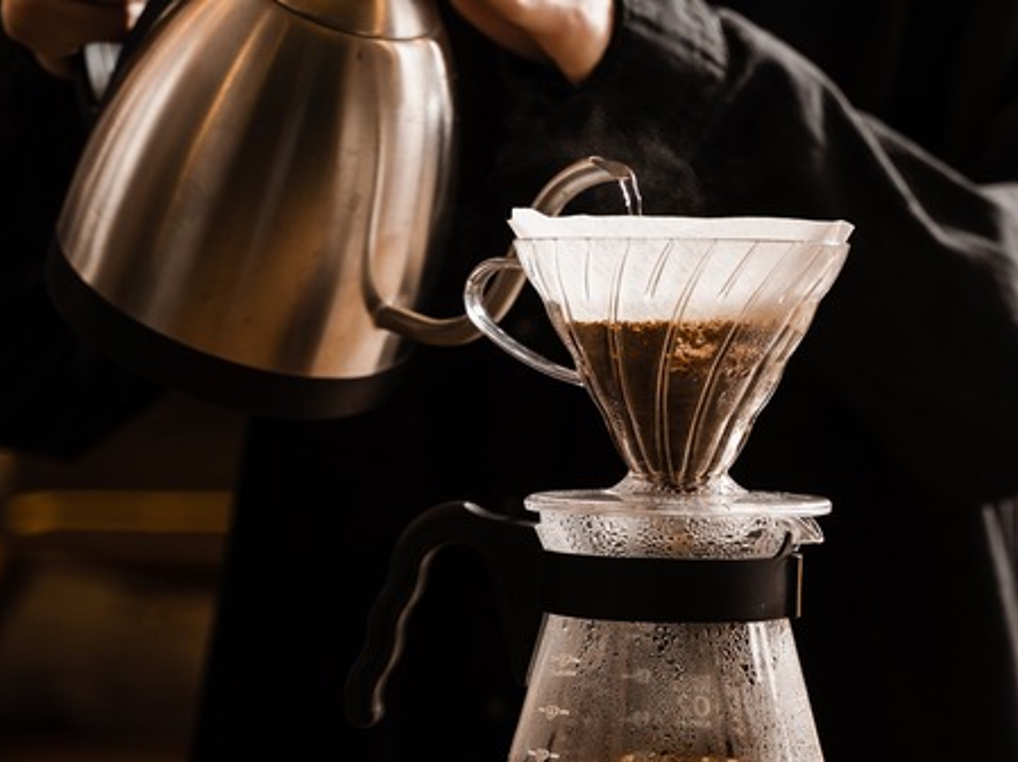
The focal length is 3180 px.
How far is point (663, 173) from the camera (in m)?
1.211
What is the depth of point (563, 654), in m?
1.106
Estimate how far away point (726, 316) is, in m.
1.076
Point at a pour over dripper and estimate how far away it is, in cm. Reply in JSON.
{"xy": [672, 327], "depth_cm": 107.6}
